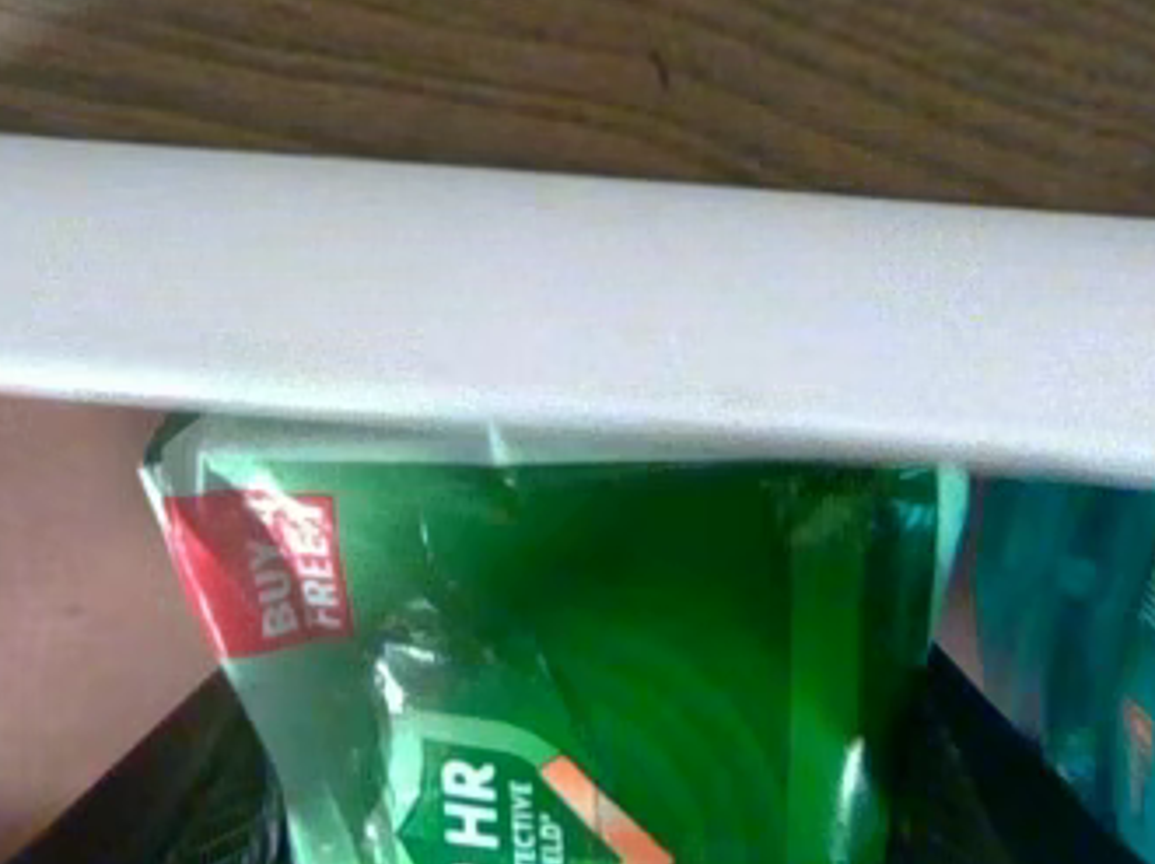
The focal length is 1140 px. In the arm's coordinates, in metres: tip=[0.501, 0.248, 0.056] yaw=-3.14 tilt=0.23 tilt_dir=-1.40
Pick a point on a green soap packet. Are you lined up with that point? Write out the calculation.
Green soap packet: pixel (572, 673)
Spot straight below the gripper: (522, 700)
Error right in the picture ~ 0.004 m
Error up in the picture ~ 0.015 m
Picture right, in the arm's axes = (cos(yaw), sin(yaw)) = (cos(-3.14), sin(-3.14)) = (-1.000, -0.002)
Picture up, in the arm's axes = (-sin(yaw), cos(yaw)) = (0.002, -1.000)
Move = error right * picture right + error up * picture up = 0.004 * (-1.000, -0.002) + 0.015 * (0.002, -1.000) = (-0.004, -0.015) m
New position = tip + move = (0.501, 0.248) + (-0.004, -0.015) = (0.497, 0.233) m
Distance to move = sqrt((-0.004)**2 + (-0.015)**2) = 0.016 m
Lined up (within 0.02 m)? 0.016 < 0.02, so yes
